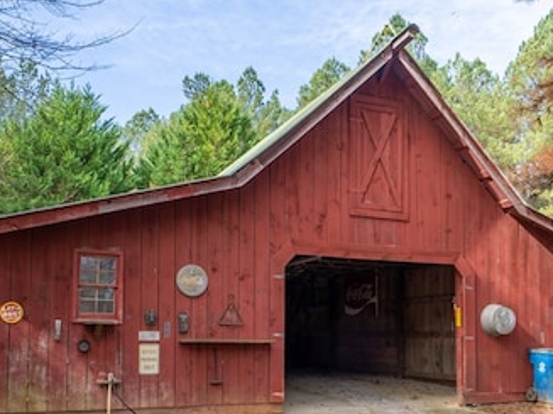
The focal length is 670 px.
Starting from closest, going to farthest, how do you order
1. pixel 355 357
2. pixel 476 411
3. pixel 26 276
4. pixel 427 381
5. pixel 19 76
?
pixel 19 76 → pixel 26 276 → pixel 476 411 → pixel 427 381 → pixel 355 357

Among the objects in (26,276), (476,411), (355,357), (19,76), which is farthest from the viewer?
(355,357)

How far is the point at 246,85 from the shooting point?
36.8m

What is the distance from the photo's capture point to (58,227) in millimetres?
8685

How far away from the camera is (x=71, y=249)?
8.69 metres

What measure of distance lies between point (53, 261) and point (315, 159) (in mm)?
4066

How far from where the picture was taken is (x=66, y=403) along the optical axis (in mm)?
8460

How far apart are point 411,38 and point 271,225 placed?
12.5 feet

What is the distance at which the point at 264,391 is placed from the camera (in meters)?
9.55

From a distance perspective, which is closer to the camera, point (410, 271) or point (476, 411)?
point (476, 411)

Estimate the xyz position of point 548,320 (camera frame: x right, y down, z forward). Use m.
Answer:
(4.83, 2.01, 11.77)

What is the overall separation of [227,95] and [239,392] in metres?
21.3

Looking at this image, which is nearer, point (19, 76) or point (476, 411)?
point (19, 76)

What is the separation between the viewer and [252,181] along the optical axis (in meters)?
9.80

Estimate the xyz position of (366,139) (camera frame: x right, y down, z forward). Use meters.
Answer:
(1.41, -1.06, 10.62)

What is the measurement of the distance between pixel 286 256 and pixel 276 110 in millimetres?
27243

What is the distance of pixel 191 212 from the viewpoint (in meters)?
9.37

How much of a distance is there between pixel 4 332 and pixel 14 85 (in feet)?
13.2

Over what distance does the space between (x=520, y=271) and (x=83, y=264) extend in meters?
7.33

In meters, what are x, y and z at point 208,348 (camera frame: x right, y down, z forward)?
(-0.94, 1.98, 9.29)

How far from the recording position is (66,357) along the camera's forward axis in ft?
28.0

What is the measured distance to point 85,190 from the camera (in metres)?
22.7

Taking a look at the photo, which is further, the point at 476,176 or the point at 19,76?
the point at 476,176
